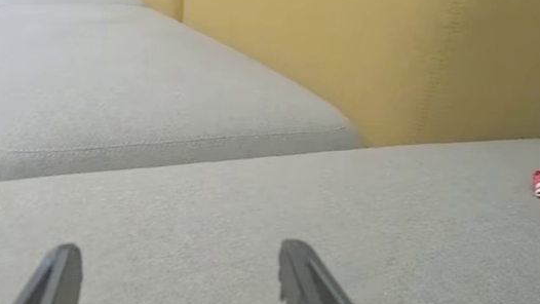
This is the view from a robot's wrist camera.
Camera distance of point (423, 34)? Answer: 75.1 centimetres
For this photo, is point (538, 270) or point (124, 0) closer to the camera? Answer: point (538, 270)
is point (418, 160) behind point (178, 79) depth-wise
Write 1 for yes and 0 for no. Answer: 0
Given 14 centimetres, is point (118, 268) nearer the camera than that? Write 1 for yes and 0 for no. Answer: 0
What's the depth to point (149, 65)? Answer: 82.9 centimetres
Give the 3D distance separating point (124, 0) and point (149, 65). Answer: 101.7 centimetres
